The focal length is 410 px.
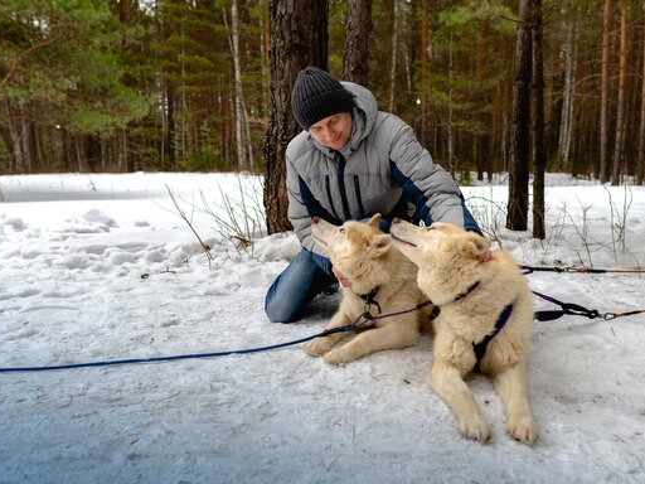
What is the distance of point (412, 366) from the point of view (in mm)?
2285

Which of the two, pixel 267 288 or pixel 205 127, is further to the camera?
pixel 205 127

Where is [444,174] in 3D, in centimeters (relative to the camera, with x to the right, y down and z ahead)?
(82, -45, 272)

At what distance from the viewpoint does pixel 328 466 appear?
148cm

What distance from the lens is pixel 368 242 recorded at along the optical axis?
8.30 ft

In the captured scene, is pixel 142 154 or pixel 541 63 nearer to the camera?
pixel 541 63

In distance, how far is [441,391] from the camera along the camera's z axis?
192cm

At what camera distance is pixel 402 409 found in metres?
1.86

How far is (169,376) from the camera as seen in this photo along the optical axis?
7.13ft

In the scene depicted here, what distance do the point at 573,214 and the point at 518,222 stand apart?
1.91 meters

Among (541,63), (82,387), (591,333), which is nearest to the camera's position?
(82,387)

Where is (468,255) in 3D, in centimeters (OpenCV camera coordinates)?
(74, 7, 207)

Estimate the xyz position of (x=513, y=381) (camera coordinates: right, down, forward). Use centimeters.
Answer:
(91, 66, 193)

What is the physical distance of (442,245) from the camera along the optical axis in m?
2.12

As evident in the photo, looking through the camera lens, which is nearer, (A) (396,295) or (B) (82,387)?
(B) (82,387)

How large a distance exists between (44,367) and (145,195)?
31.8 ft

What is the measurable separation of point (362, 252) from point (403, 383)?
31.7 inches

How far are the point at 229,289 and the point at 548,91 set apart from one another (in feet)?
87.0

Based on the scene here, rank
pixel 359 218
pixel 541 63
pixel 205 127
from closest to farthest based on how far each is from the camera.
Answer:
1. pixel 359 218
2. pixel 541 63
3. pixel 205 127

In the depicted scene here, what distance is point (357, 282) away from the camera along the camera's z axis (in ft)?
8.50

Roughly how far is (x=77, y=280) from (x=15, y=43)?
9868 mm

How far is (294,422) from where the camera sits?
1.75m

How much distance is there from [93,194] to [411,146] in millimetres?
12081
